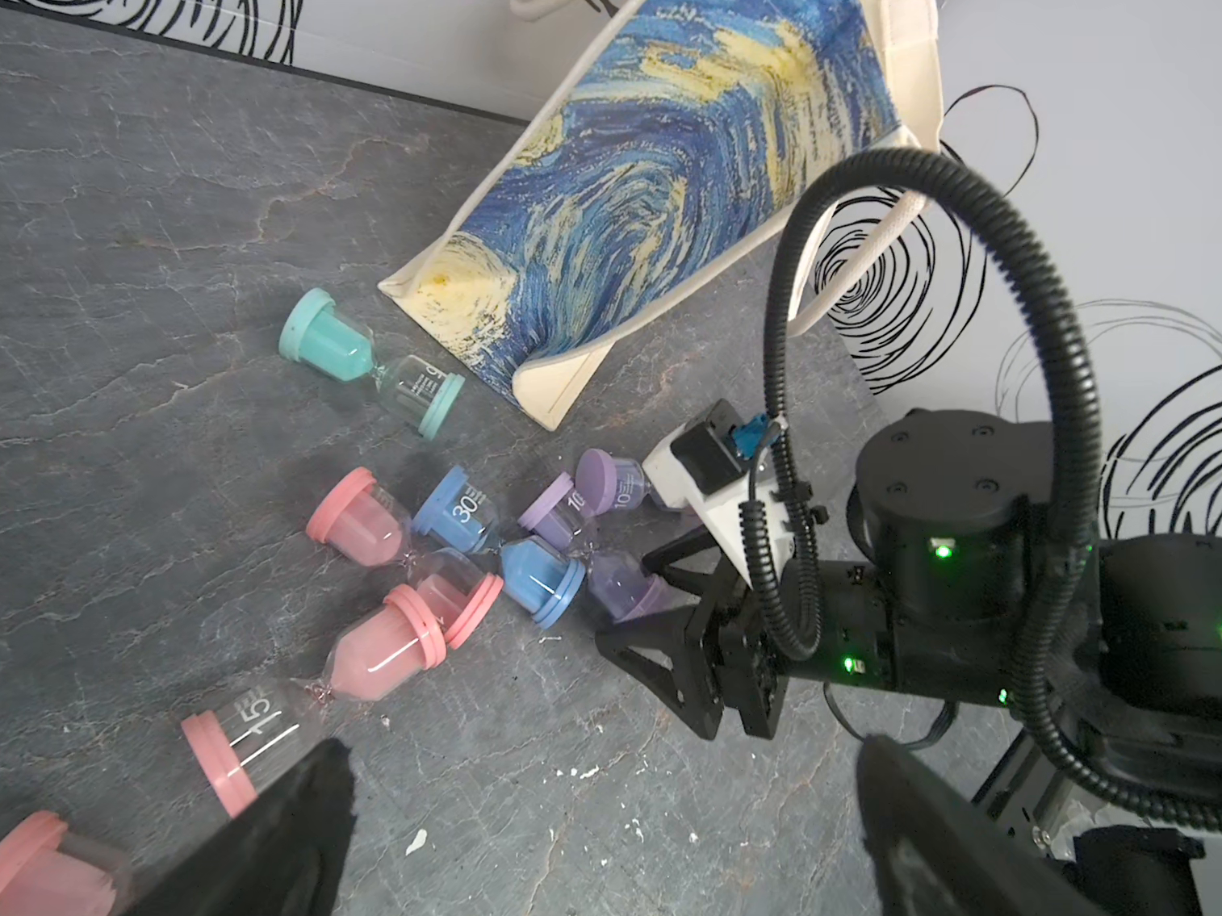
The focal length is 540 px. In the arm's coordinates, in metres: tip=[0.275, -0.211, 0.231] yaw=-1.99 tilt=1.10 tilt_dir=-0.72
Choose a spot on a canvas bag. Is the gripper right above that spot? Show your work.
Canvas bag: pixel (755, 68)
Going straight down, the gripper lands at: (366, 785)
Offset right in the image ≈ 0.072 m
Offset up in the image ≈ 0.264 m
Image right, in the arm's axes = (cos(yaw), sin(yaw)) = (cos(-1.99), sin(-1.99)) = (-0.407, -0.913)
Image up, in the arm's axes = (-sin(yaw), cos(yaw)) = (0.913, -0.407)
Move = offset right × image right + offset up × image up = 0.072 × (-0.407, -0.913) + 0.264 × (0.913, -0.407) = (0.212, -0.173) m
New position = tip + move = (0.275, -0.211) + (0.212, -0.173) = (0.487, -0.384) m
Distance to move = √(0.212² + (-0.173)²) = 0.274 m
Lined up (within 0.02 m)? 0.274 ≥ 0.02, so no
